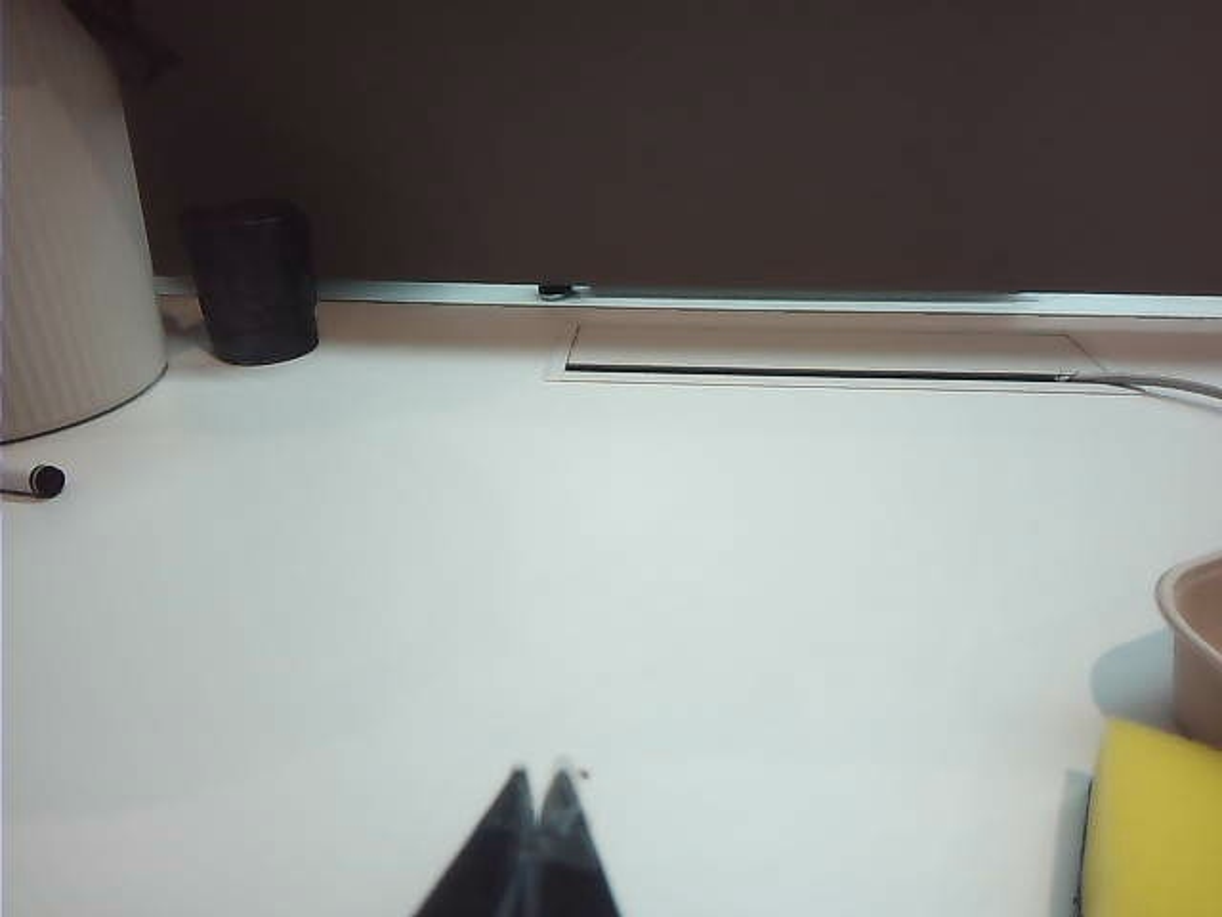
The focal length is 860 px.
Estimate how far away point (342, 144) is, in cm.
63.6
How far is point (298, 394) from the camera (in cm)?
55.0
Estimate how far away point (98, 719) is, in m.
0.309
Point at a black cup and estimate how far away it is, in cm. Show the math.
Location: (258, 281)
Edges: (241, 201), (263, 364)
Size in the image = √((263 − 241)² + (364 − 201)²) = 164 px
Real size ≈ 10.9 cm
Distance = focal length × real size ÷ size in the image = 860 × 10.9 ÷ 164 = 57.2 cm
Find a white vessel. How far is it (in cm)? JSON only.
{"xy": [67, 218], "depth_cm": 46.6}
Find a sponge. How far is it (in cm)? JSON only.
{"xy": [1159, 828], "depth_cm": 24.2}
